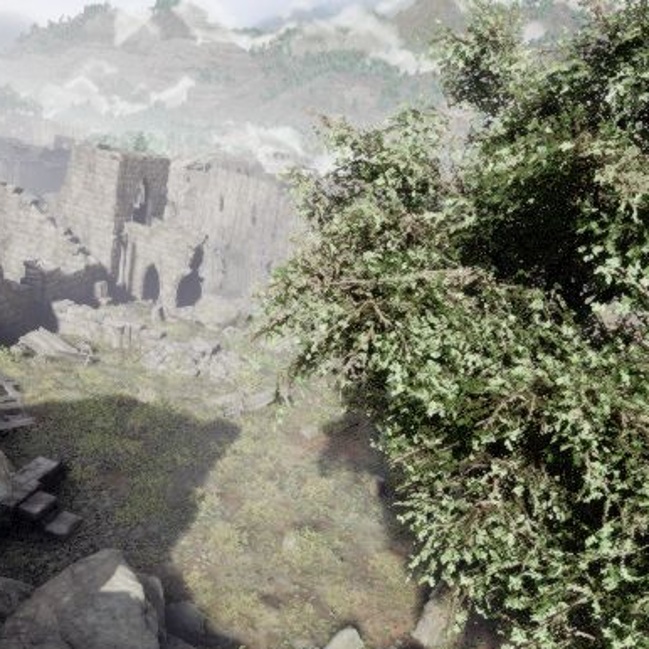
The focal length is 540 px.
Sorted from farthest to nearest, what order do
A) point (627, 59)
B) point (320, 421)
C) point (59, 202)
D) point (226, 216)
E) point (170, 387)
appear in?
1. point (226, 216)
2. point (59, 202)
3. point (170, 387)
4. point (320, 421)
5. point (627, 59)

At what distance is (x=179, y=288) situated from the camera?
40.7m

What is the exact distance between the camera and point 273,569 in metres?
14.0

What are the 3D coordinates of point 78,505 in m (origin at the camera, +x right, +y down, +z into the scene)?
(-7.34, 5.39, 14.88)

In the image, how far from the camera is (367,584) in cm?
1406

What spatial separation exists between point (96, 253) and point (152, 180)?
6808 mm

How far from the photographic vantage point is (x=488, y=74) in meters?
10.6

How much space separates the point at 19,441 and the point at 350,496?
11.6 m

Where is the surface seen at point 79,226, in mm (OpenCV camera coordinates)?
(-17781, -7099, 37174)

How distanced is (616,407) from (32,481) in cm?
1453

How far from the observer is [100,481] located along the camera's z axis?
53.0 ft

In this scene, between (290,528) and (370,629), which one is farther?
(290,528)

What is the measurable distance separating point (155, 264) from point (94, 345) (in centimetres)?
1116

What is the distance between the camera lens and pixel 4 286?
24799 millimetres

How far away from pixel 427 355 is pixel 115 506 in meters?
11.9

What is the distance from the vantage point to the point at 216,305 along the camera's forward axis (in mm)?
34114

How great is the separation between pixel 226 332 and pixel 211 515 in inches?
695

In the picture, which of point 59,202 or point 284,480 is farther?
point 59,202

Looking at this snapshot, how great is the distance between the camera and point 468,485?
25.7ft

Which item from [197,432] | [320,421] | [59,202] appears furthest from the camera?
[59,202]

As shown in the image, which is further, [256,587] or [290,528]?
[290,528]

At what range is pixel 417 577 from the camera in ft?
48.2

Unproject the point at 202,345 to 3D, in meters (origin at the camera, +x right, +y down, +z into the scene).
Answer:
(-6.33, 1.11, 26.89)
